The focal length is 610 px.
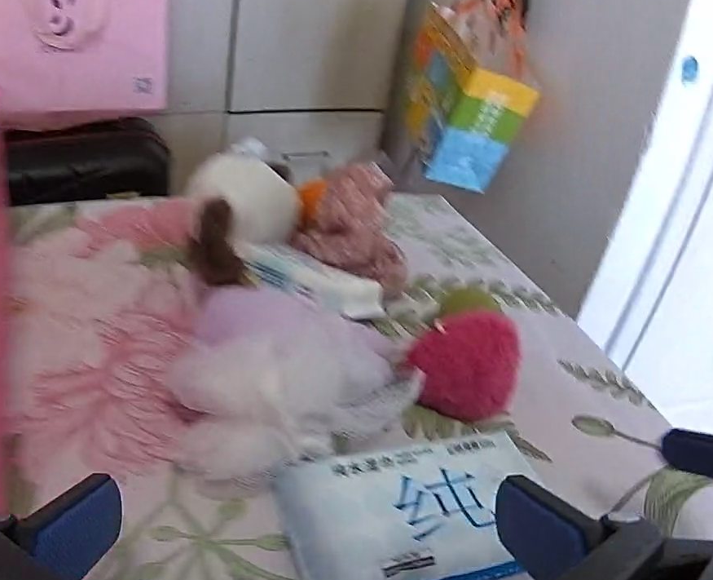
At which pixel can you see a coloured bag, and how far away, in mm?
(476, 121), 836 mm

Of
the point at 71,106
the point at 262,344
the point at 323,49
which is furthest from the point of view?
the point at 323,49

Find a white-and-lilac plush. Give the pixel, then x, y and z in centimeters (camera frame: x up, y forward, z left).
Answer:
(272,374), at (-3.3, 23.3, 3.2)

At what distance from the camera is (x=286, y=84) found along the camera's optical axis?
1.120 metres

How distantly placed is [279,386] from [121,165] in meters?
0.716

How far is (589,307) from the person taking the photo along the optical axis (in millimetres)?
805

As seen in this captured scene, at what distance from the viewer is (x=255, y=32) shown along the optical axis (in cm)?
103.2

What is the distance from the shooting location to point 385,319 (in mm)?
380

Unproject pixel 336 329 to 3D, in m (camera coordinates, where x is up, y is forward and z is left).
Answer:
(-0.019, 0.305, 0.010)

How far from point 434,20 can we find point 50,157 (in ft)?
2.085

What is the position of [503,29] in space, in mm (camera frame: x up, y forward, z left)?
(391, 838, -224)

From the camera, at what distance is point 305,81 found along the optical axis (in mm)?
1136

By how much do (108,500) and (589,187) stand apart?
2.511 ft

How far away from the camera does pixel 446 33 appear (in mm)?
879

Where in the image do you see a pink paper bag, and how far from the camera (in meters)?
(64, 40), 0.775 meters

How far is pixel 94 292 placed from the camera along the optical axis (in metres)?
0.346

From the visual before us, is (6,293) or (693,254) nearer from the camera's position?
(6,293)

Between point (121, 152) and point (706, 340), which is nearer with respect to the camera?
point (121, 152)

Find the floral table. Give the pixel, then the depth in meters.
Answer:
[150, 537], 0.220 meters

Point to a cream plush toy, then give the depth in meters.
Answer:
(248, 203), 0.365 meters

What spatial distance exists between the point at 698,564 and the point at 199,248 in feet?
0.999

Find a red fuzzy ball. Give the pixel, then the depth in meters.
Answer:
(468, 366), 0.298 meters

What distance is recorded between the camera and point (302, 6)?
1.043 meters
